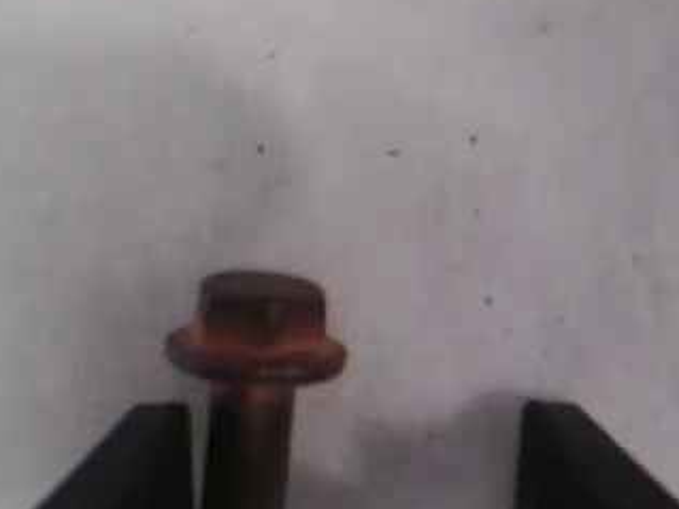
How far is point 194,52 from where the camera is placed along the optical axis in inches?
4.91

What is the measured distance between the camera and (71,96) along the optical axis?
12.7cm

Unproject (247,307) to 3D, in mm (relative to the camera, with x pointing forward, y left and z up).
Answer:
(111, 10, -6)

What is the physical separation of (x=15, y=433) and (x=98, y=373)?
13 mm

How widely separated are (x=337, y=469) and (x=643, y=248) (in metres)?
0.044

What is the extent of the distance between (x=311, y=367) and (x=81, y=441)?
0.035 m

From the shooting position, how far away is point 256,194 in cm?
12.5

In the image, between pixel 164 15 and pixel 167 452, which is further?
pixel 164 15

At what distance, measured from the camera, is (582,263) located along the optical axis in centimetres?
12.2

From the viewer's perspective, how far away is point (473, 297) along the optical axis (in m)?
0.124

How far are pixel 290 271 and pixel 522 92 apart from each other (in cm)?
3.4

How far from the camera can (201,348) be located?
4.40 inches

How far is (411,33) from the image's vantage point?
12.2 cm

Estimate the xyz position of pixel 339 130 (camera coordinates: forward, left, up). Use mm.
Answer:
(124, 0, 15)

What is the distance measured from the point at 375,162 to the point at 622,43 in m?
0.031

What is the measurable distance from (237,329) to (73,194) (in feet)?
0.101

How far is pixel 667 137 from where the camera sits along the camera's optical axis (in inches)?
4.70

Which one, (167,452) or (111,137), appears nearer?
(167,452)

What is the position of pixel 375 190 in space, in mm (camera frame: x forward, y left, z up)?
(124, -4, 8)

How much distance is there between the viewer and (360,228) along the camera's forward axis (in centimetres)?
12.4
